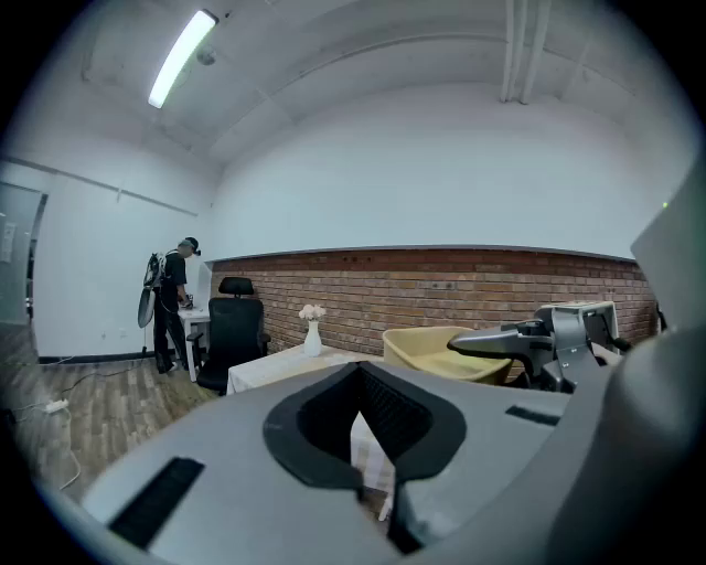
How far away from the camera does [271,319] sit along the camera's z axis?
1.538 metres

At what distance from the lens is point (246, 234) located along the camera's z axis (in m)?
1.614

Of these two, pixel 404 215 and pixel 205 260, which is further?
pixel 205 260

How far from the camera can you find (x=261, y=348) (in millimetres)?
1255

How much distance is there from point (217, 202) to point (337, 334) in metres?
2.817

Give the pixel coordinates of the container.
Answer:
(436, 348)

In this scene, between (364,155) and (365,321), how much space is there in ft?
4.173

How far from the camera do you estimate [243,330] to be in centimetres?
141.1

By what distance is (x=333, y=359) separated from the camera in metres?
0.892

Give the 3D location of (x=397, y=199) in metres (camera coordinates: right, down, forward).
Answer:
(0.278, -0.532, 0.996)

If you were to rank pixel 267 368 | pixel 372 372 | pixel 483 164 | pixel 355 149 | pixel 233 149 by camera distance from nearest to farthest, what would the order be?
pixel 372 372 → pixel 267 368 → pixel 483 164 → pixel 355 149 → pixel 233 149

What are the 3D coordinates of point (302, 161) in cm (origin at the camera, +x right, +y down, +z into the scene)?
(-49.9, -115.8, 137.0)

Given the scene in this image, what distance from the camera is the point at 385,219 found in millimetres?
1019

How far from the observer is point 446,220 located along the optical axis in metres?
0.875

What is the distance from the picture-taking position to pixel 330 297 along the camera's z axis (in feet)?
4.243

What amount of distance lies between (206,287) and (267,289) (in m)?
1.622

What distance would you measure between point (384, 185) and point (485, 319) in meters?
1.089

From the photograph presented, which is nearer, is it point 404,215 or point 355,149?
point 404,215
